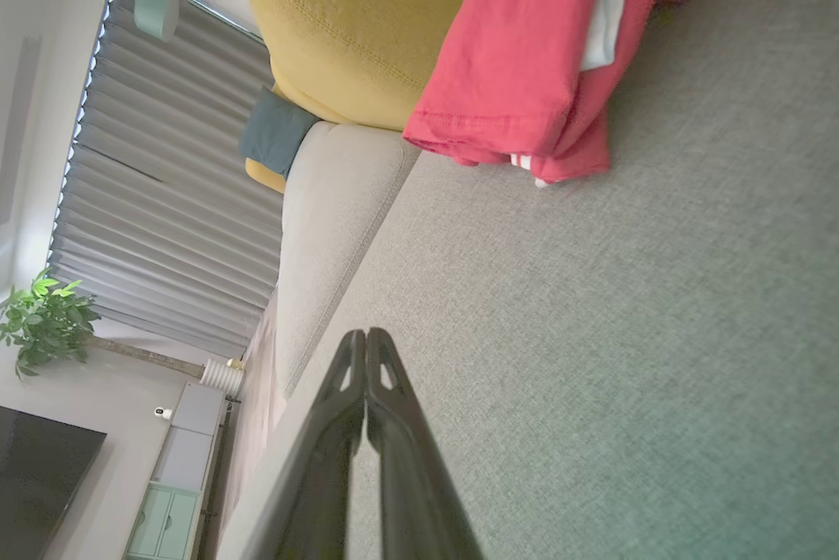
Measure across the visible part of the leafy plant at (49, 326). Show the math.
True size ≈ 64.2 cm
Edges: (28, 288), (68, 359)
Apparent size = √((68 − 28)² + (359 − 288)²) = 81 px
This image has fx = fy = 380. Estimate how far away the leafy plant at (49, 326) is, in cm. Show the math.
Depth = focal length × true size ÷ apparent size = 380 × 64.2 ÷ 81 = 301.2 cm
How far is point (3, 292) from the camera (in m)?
3.51
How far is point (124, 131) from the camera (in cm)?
320.2
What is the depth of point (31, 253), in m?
3.45
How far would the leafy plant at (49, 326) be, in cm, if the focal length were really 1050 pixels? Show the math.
Depth = focal length × true size ÷ apparent size = 1050 × 64.2 ÷ 81 = 832.2 cm
